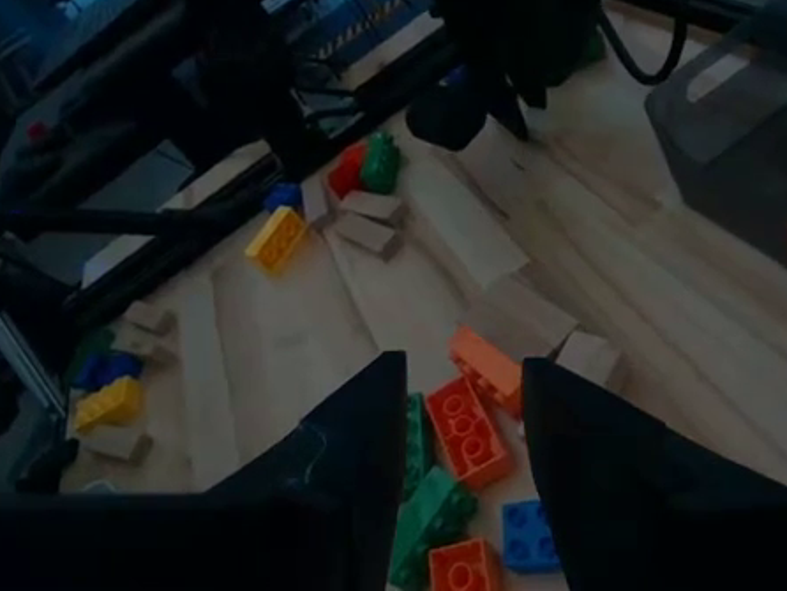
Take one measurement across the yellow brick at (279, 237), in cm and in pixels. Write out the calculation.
True size ≈ 6.5 cm
Opposite edges: (259, 265), (297, 214)
Size in pixels = √((297 − 259)² + (265 − 214)²) = 64 px
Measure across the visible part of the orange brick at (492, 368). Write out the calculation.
True size ≈ 2.8 cm
Opposite edges: (477, 388), (504, 354)
Size in pixels = √((504 − 477)² + (388 − 354)²) = 43 px
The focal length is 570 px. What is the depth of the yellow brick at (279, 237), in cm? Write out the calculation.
Depth = focal length × true size ÷ size in pixels = 570 × 6.5 ÷ 64 = 57.9 cm
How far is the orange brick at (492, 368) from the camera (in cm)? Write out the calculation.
Depth = focal length × true size ÷ size in pixels = 570 × 2.8 ÷ 43 = 37.1 cm
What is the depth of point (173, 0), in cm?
89.9
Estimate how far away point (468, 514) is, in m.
0.329
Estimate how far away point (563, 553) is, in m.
0.084
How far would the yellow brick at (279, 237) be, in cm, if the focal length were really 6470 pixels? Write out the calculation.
Depth = focal length × true size ÷ size in pixels = 6470 × 6.5 ÷ 64 = 657.1 cm
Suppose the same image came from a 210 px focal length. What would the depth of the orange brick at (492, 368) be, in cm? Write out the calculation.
Depth = focal length × true size ÷ size in pixels = 210 × 2.8 ÷ 43 = 13.7 cm
